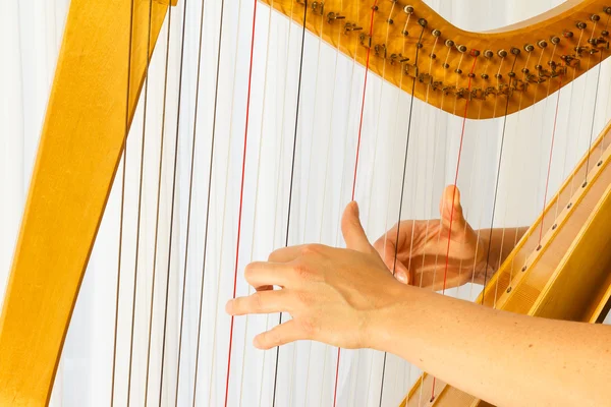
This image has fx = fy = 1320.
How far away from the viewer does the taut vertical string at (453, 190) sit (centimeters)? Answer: 146.5 centimeters
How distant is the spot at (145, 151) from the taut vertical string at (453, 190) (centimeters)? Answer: 70.4 centimeters
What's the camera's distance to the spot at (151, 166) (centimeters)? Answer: 201.2 centimeters
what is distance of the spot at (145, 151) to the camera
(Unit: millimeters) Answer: 2032 millimeters
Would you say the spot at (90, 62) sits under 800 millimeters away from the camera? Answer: no
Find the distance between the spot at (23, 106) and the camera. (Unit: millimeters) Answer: 1913 millimeters
